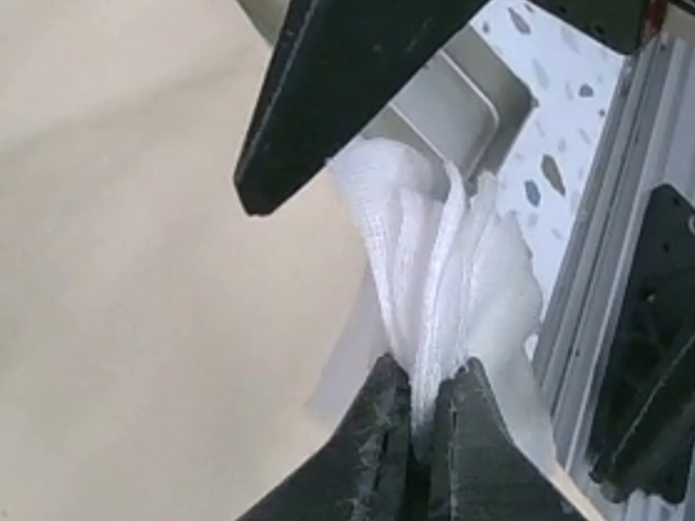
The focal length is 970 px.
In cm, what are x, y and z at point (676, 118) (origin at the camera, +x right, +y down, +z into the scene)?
(22.9, -9.9, 65.2)

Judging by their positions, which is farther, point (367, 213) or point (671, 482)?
point (671, 482)

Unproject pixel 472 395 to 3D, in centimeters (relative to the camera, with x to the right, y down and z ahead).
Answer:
(1.6, 1.7, 12.2)

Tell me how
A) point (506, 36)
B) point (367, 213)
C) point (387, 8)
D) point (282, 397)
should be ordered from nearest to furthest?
point (367, 213)
point (387, 8)
point (282, 397)
point (506, 36)

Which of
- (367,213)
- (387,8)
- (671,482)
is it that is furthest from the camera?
(671,482)

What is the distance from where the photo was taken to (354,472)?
98mm

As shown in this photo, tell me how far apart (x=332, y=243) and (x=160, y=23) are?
119mm

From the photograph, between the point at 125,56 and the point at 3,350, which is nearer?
the point at 3,350

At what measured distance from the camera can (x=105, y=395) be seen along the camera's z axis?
36.2 centimetres

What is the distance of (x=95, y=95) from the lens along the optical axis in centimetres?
39.6

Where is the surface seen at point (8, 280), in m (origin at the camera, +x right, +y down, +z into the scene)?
(-0.115, 0.006, 0.355)

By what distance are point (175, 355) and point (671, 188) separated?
1.190ft

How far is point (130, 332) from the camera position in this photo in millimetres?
374

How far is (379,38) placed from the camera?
0.193 m

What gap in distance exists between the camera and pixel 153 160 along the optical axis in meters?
0.402

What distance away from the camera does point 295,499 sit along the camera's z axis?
0.093 meters

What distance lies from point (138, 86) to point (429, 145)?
15.9cm

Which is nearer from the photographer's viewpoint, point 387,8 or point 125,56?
point 387,8

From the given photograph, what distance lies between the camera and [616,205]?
1.900 ft

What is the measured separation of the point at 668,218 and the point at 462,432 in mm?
522

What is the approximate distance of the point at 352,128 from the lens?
0.203 meters

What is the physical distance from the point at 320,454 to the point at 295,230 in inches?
12.98

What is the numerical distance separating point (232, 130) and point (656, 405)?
1.004 feet
